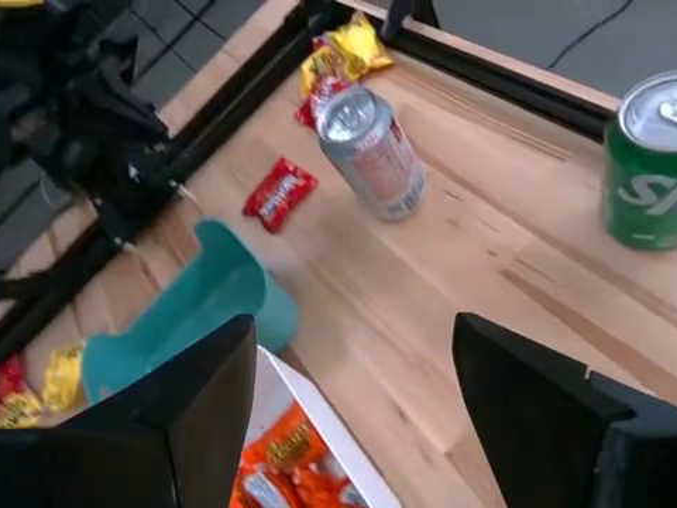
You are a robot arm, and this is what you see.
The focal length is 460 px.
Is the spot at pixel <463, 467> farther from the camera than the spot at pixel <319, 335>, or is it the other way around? the spot at pixel <319, 335>
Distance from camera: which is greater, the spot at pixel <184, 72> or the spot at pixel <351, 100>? the spot at pixel <184, 72>
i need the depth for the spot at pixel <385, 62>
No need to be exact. 537 mm
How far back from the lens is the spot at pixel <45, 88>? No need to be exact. 334 mm
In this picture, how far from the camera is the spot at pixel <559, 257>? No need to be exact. 371 mm
